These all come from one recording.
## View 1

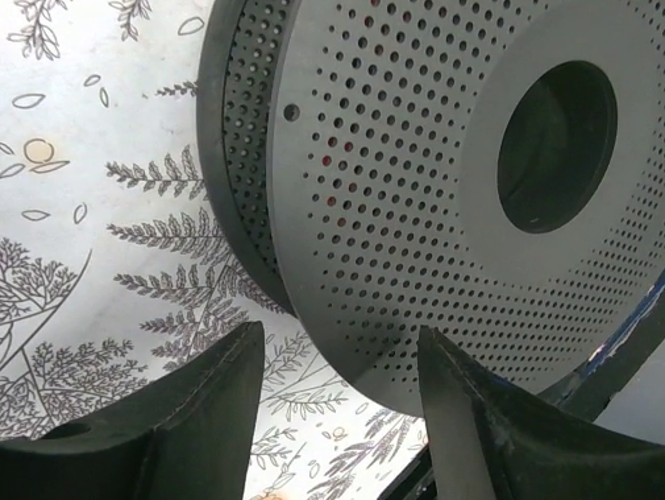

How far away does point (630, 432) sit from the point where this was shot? 425 millimeters
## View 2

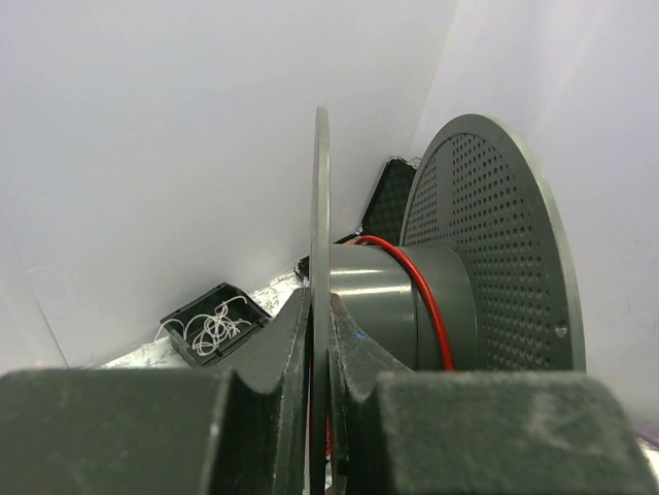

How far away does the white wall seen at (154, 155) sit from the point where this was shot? 548 millimeters
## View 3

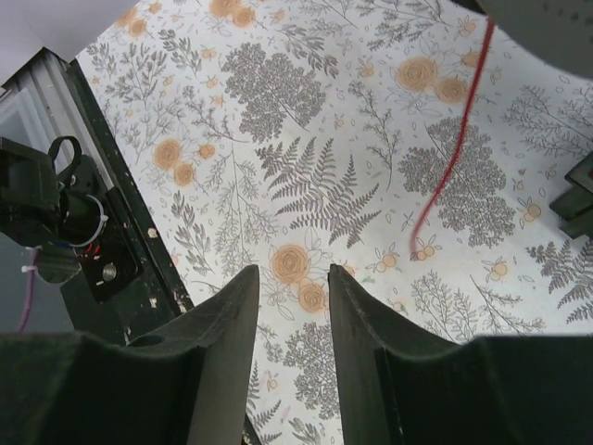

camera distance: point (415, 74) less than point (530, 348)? No
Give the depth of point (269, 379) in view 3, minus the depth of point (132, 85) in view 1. 191 millimeters
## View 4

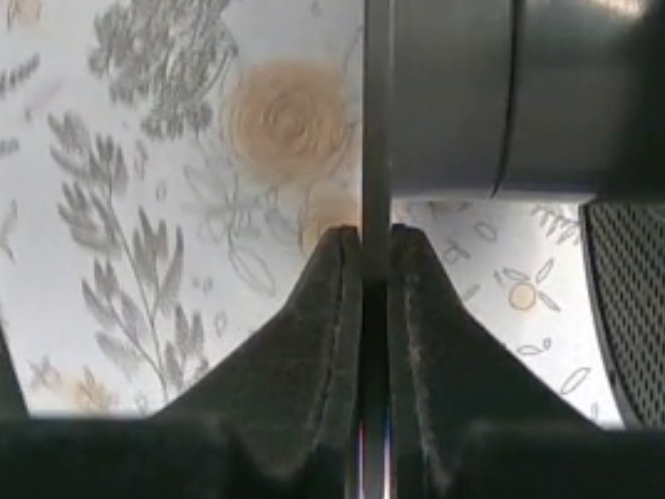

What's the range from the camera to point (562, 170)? 178 millimeters
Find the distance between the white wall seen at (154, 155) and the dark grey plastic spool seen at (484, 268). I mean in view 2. 514 millimeters
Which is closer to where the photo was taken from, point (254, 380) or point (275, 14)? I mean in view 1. Point (254, 380)
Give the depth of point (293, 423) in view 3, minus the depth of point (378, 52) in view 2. -367 millimeters
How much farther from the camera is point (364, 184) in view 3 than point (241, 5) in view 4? 55 millimeters
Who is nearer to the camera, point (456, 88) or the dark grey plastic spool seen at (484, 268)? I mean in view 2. The dark grey plastic spool seen at (484, 268)
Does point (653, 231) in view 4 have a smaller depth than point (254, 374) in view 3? Yes
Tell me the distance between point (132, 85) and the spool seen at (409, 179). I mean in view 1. 89 millimeters
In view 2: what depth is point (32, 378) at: 33 millimeters
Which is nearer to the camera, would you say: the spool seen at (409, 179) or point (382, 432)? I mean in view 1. The spool seen at (409, 179)
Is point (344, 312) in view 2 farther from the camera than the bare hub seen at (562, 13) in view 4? No
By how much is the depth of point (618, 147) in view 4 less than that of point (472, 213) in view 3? 162 millimeters
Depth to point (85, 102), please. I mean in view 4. 317 millimeters
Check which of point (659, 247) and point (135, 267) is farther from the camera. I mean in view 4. Point (135, 267)
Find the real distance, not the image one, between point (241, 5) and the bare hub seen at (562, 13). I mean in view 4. 174 millimeters
